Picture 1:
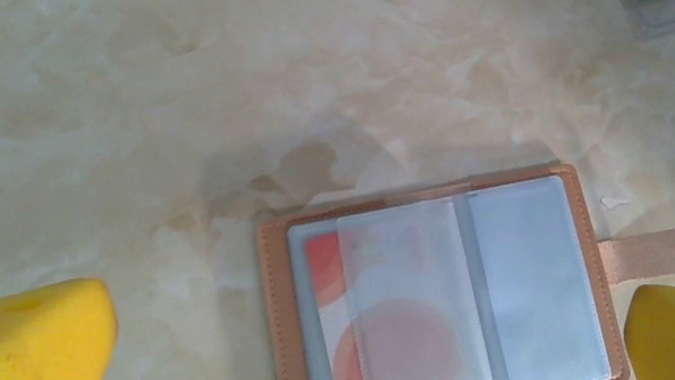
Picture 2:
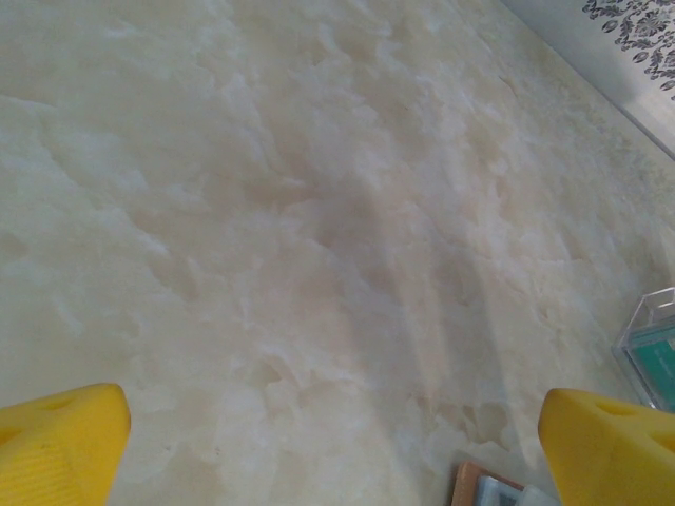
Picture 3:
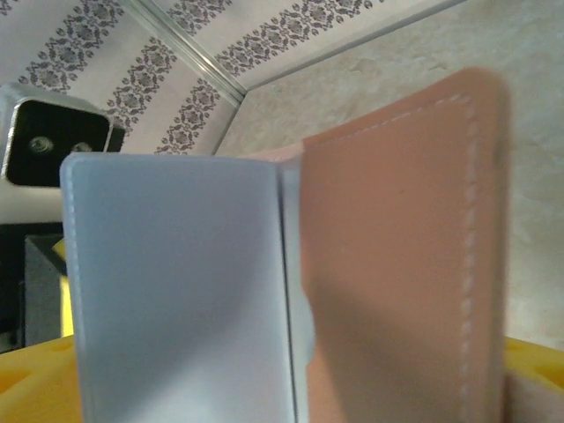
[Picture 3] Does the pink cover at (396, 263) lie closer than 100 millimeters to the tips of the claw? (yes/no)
Yes
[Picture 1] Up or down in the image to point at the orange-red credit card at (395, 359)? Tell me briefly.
It's down.
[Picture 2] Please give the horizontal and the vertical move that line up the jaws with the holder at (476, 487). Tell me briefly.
Move the gripper 83 millimeters to the right and 152 millimeters down.
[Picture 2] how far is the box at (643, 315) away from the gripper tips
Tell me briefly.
It's 425 millimeters.
